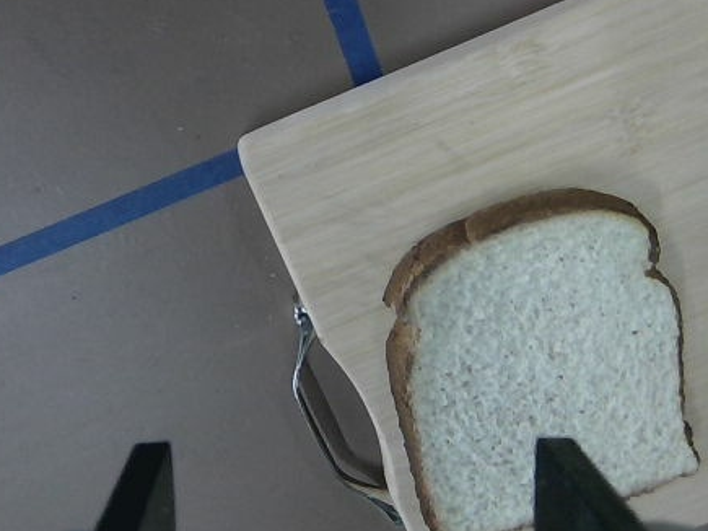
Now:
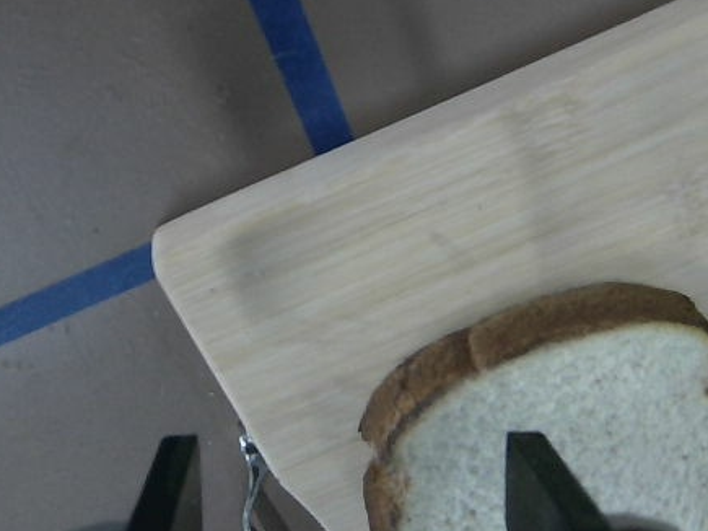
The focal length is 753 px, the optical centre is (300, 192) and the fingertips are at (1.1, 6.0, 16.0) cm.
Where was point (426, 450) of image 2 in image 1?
[432, 308]
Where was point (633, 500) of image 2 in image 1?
[596, 369]
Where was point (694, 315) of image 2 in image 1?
[633, 210]
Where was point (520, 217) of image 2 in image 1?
[501, 131]
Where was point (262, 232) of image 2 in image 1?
[317, 133]
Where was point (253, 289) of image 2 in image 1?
[309, 177]
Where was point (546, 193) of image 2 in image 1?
[520, 113]
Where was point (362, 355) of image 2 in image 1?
[386, 237]
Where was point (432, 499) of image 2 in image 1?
[437, 352]
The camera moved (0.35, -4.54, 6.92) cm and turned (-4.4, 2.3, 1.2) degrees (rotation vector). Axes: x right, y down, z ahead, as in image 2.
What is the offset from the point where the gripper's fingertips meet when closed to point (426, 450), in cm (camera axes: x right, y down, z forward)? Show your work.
Same point in image 1: (432, 308)
Lens distortion: small
Corrected for the turn = (432, 308) rotated by (4.4, -2.3, -1.2) degrees = (402, 246)
Shift in y = 246 − 450 = -204 px
Pixels from centre = 246 − 192 = 54 px
Depth = (focal length × move down − pixels from centre × move ahead) ÷ shift = (753 × (-4.54) − 54 × 6.92) ÷ (-204) = (-3418.62 − 373.68) ÷ (-204) = -3792.3 ÷ (-204) = 18.6 cm
Right of the camera = (x − centre x) × depth ÷ focal length = (426 − 300) × 18.6 ÷ 753 = 3.1 cm
Down from the camera = (y − centre y) × depth ÷ focal length = (450 − 192) × 18.6 ÷ 753 = 6.4 cm
Offset = (right, down, depth) − fingertips = (3.1, 6.4, 18.6) − (1.1, 6.0, 16.0) = (2.0, 0.4, 2.6) cm
Is that point where the fingertips would close? no
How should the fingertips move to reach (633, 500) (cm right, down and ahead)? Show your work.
Same point in image 1: (596, 369)
Lens distortion: small
Corrected for the turn = (596, 369) rotated by (4.4, -2.3, -1.2) degrees = (561, 301)
Shift in y = 301 − 500 = -199 px
Pixels from centre = 301 − 192 = 109 px
Depth = (focal length × move down − pixels from centre × move ahead) ÷ shift = (753 × (-4.54) − 109 × 6.92) ÷ (-199) = (-3418.62 − 754.28) ÷ (-199) = -4172.9 ÷ (-199) = 21.0 cm
Right of the camera = (x − centre x) × depth ÷ focal length = (633 − 300) × 21.0 ÷ 753 = 9.3 cm
Down from the camera = (y − centre y) × depth ÷ focal length = (500 − 192) × 21.0 ÷ 753 = 8.6 cm
Offset = (right, down, depth) − fingertips = (9.3, 8.6, 21.0) − (1.1, 6.0, 16.0) = (8.2, 2.6, 5.0) cm
Is that point where the fingertips would close? no
